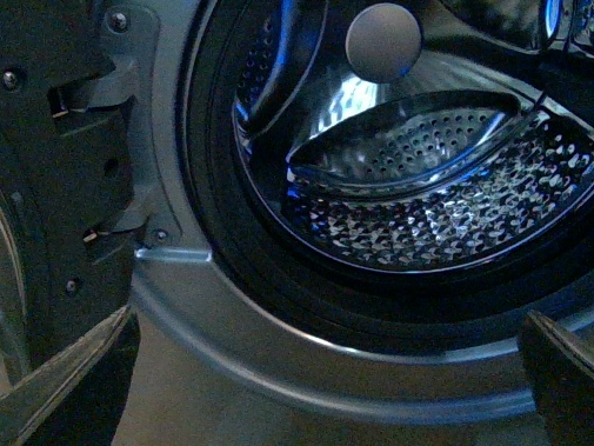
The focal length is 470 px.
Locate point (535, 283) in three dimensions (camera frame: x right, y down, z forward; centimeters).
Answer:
(20.7, 5.2, 41.1)

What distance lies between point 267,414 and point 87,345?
1.314 feet

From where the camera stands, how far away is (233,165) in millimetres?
344

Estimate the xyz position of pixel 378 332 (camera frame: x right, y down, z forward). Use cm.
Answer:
(7.1, 9.6, 41.0)

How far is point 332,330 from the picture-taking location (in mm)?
403

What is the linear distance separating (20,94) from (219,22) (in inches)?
4.52

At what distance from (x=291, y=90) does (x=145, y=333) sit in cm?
45.4

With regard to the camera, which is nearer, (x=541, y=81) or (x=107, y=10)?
(x=107, y=10)

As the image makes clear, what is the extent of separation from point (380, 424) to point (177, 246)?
255 millimetres

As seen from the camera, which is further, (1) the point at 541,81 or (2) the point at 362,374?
(1) the point at 541,81

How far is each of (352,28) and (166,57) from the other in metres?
0.441

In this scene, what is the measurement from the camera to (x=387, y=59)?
682 millimetres

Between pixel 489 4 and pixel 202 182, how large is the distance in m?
0.542

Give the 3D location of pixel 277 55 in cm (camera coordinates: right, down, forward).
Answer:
(-2.9, -24.1, 68.3)

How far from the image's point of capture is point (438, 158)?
30.85 inches

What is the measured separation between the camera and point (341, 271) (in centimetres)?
44.6

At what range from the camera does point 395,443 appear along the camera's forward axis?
0.465m

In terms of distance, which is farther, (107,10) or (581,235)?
(581,235)

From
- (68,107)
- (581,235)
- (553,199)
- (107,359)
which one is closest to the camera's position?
(107,359)

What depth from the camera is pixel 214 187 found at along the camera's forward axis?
328 mm

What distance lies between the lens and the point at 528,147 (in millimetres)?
713

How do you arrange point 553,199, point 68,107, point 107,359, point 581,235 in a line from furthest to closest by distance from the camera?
point 553,199 > point 581,235 > point 68,107 > point 107,359

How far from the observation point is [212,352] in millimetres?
399
